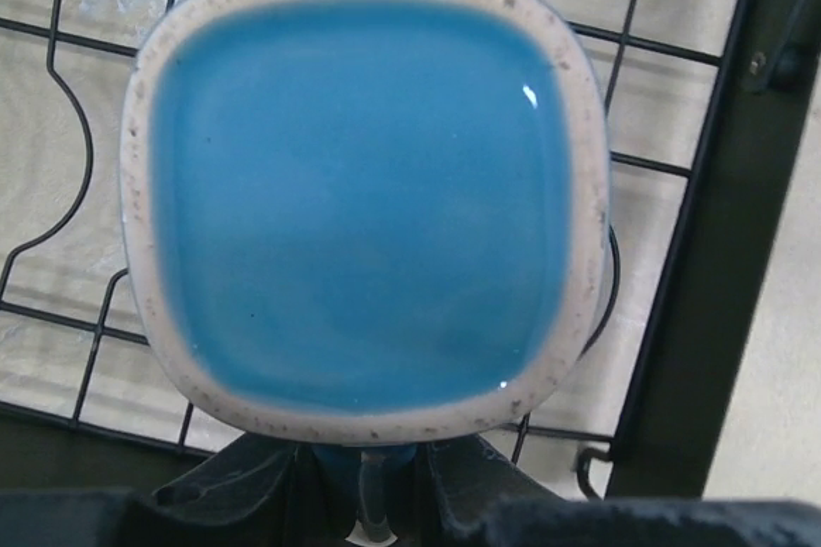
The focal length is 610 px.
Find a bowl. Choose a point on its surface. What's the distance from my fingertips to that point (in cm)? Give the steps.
Where the fingertips would meet: at (378, 374), depth ≈ 14.8 cm
Bowl: at (364, 157), depth ≈ 8.1 cm
Forward = object depth − fingertip depth = 8.1 − 14.8 = -6.7 cm
Right of the fingertips ≈ 0.1 cm
Down from the fingertips ≈ -4.0 cm
Distance = √(forward² + right² + down²) = √((-6.7)² + 0.1² + (-4.0)²) = 7.8 cm
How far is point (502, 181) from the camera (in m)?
0.08
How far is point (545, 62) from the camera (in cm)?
7.8
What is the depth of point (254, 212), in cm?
8.2
